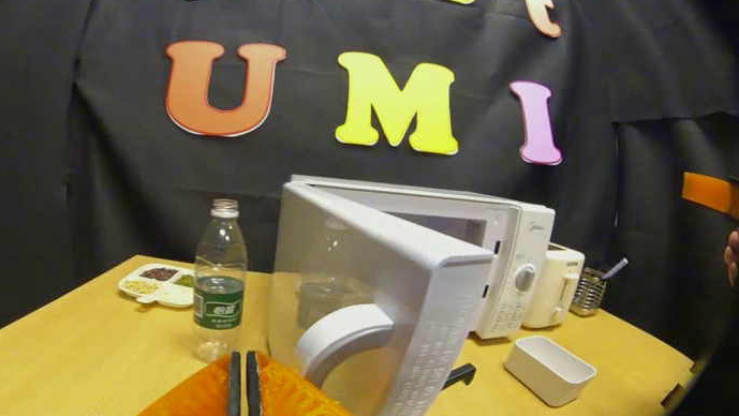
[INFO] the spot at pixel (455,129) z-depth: 94.9 centimeters
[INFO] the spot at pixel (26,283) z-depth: 48.6 centimeters
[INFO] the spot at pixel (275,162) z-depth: 82.5 centimeters
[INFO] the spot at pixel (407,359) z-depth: 14.6 centimeters
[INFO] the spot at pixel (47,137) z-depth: 52.7 centimeters
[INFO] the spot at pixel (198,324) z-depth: 34.7 centimeters
